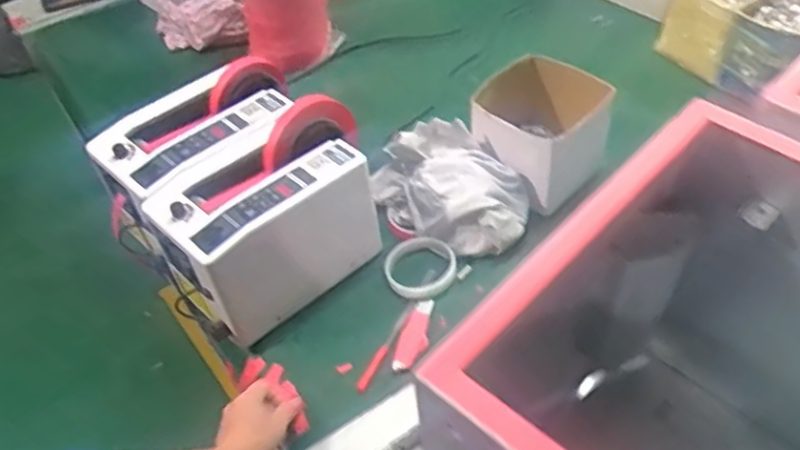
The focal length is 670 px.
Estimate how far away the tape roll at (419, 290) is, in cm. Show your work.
Endpoints: (383, 269), (458, 269)
Physical size ≈ 8.9 cm
Size in the image = 458 - 383 = 75 px
Distance from the camera = focal length × physical size / size in the image = 670 × 8.9 / 75 = 79.5 cm
